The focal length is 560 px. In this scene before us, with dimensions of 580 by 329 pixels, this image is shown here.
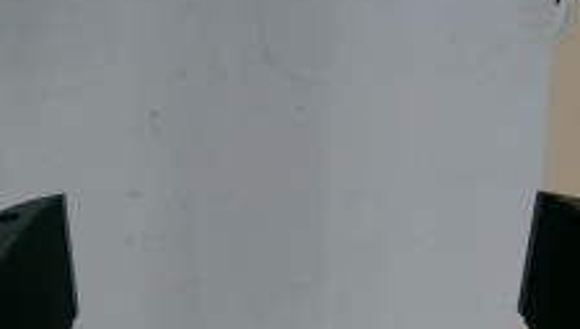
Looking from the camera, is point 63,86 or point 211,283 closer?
point 63,86

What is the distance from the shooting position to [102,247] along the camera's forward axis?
0.983 feet

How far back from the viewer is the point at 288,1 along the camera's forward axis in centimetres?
31.5

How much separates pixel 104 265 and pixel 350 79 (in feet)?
0.58

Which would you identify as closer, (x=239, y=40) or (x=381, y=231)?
(x=239, y=40)

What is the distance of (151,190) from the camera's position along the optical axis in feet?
1.00

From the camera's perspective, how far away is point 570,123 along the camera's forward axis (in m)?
0.43

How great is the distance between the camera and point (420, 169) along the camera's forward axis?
0.37 m

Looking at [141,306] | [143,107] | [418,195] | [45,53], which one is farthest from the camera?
[418,195]

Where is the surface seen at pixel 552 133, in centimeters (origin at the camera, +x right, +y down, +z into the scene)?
(18.8, -2.2, 42.6)

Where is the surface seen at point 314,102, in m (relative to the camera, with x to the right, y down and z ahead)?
(0.013, -0.036, 0.331)

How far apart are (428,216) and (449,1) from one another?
134mm

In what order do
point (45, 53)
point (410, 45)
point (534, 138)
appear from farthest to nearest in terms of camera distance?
point (534, 138), point (410, 45), point (45, 53)

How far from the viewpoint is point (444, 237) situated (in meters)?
0.39

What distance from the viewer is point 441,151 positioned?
37.1 centimetres

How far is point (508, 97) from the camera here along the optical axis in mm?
383

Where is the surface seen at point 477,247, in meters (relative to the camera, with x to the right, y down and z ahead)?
(0.128, 0.057, 0.399)

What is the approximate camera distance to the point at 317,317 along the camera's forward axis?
0.36 metres

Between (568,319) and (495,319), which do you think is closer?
(568,319)

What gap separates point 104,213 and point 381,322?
199mm

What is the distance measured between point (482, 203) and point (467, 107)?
6.8 centimetres

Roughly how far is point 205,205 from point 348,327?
13.2 cm

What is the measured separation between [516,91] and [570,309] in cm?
31.2
